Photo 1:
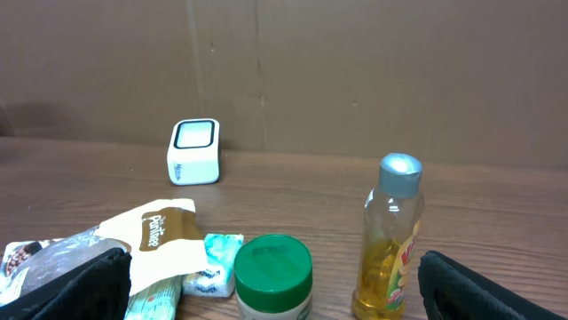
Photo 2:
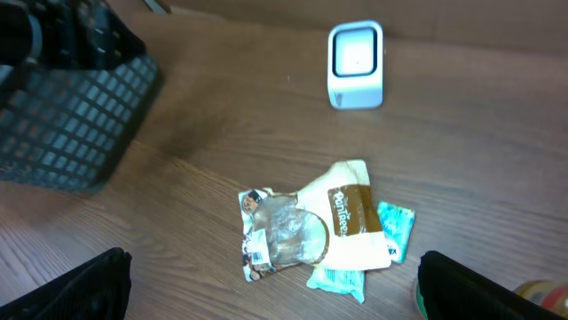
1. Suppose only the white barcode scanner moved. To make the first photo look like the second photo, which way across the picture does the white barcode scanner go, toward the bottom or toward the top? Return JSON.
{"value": "toward the top"}
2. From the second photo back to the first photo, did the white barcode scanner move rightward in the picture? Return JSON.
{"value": "no"}
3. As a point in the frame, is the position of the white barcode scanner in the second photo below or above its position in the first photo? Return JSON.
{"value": "above"}
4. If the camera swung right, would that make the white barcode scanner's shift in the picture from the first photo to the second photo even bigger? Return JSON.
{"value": "no"}
